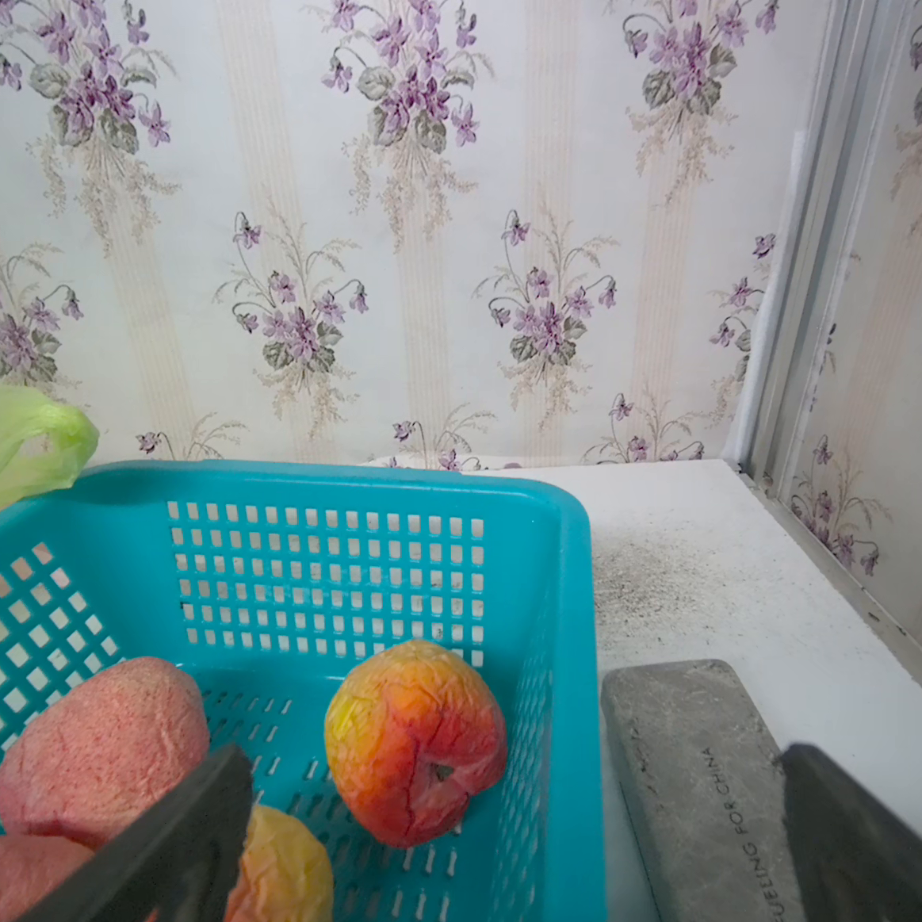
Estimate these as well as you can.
If the arm must stay on the far side of the orange-yellow peach at x=415, y=740 from the grey block at x=694, y=766, which side of the orange-yellow peach at x=415, y=740 should it be on, right or left? Left
To tap the yellowish peach at x=283, y=883 on the edge farthest from the gripper, which edge should the gripper aim for, right or left as seen by the camera? Left
After rotating the image a quarter turn to the right, would the grey block at x=694, y=766 sit above or below the yellowish peach at x=283, y=883? Below
Would panning the wrist camera slightly left bring the teal basket at x=315, y=512 nearer the image centre? Yes
